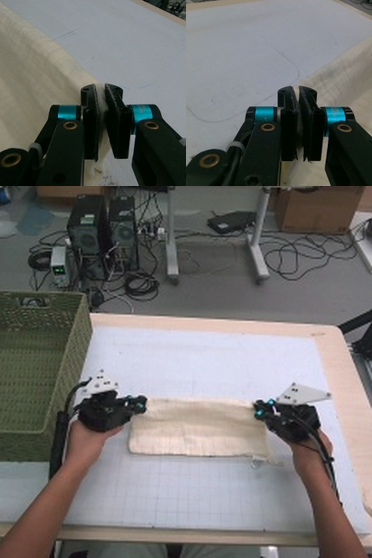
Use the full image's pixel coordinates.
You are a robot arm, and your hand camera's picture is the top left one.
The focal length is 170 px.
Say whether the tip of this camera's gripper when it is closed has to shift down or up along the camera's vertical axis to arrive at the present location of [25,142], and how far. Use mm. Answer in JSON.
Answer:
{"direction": "down", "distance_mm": 31}

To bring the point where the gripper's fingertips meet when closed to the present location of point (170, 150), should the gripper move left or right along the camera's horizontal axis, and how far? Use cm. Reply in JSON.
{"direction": "right", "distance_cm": 2.4}

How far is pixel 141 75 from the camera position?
210mm

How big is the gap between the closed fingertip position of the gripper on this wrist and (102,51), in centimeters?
13.0

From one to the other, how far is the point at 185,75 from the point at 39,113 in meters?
0.19

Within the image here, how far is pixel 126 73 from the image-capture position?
0.685ft

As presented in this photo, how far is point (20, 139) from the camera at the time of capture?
0.13 metres

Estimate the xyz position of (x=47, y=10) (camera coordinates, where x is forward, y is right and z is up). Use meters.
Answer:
(0.273, -0.075, 0.136)

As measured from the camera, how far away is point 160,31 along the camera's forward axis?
0.28 metres

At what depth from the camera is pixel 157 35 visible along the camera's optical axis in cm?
27.3

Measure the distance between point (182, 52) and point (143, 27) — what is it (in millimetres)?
74

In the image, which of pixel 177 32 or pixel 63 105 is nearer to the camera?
pixel 63 105

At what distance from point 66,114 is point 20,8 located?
25.7 cm

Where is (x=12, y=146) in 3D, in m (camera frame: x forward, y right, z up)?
(0.122, -0.060, -0.040)

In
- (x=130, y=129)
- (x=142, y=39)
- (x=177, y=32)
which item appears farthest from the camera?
(x=177, y=32)

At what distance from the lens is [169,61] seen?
236 millimetres

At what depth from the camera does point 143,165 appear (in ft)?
0.23

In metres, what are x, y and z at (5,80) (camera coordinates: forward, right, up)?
(0.166, -0.090, 0.012)

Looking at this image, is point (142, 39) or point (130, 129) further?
point (142, 39)

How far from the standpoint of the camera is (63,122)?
0.07m

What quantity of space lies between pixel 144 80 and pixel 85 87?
126 millimetres

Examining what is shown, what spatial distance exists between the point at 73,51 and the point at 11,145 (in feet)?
0.45

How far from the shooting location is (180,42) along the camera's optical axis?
270 millimetres

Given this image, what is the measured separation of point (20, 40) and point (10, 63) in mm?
31

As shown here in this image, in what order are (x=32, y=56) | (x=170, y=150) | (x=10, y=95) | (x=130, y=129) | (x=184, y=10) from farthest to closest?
(x=184, y=10) > (x=10, y=95) > (x=32, y=56) > (x=130, y=129) > (x=170, y=150)

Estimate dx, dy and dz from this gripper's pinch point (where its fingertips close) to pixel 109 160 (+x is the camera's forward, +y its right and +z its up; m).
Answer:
(0.028, 0.011, -0.050)

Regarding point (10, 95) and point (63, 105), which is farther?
point (10, 95)
